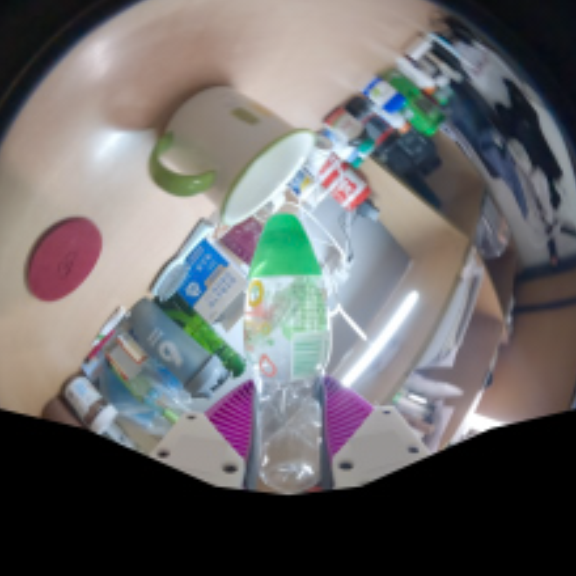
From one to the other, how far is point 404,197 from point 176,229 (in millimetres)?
560

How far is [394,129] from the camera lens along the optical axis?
42.9 centimetres

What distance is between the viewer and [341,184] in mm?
552

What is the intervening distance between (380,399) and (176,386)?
0.389 m

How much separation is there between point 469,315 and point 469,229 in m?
0.339

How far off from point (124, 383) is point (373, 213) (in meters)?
0.755

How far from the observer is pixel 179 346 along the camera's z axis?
1.176ft

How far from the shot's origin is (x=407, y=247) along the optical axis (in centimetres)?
67.0

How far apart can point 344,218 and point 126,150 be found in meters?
0.571

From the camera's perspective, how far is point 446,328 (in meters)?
0.353

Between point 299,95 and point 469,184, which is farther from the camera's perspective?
point 469,184

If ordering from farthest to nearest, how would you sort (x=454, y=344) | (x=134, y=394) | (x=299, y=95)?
(x=134, y=394) → (x=454, y=344) → (x=299, y=95)

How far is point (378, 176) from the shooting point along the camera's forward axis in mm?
546

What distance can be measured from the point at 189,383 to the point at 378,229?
757mm

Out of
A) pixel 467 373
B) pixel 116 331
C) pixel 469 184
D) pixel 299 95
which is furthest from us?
pixel 469 184

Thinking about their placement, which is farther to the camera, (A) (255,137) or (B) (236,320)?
(B) (236,320)

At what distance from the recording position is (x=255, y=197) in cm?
19.5

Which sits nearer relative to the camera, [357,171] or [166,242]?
[166,242]

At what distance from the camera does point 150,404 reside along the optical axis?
377 mm

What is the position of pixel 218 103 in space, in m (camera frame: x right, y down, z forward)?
(-0.049, -0.129, 0.114)

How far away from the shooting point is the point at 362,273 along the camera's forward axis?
0.753 metres

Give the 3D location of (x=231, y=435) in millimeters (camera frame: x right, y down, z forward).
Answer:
(-24, 64, 81)

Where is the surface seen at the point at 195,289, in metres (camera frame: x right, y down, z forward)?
(-0.184, 0.003, 0.429)
